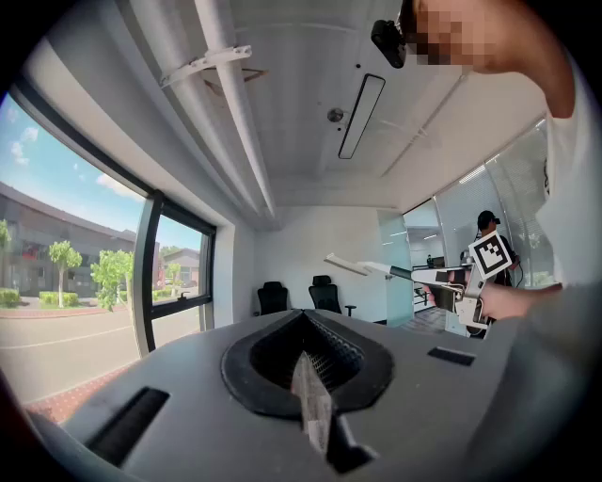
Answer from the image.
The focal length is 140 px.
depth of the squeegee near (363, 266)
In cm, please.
Approximately 35.7 cm

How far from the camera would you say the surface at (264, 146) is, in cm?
Approximately 218.4 cm

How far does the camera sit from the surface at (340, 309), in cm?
Approximately 227.5 cm

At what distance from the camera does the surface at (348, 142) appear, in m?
Approximately 1.677 m

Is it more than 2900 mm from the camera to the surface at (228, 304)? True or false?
False

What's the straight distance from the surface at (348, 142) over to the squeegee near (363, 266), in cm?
Approximately 198.0 cm

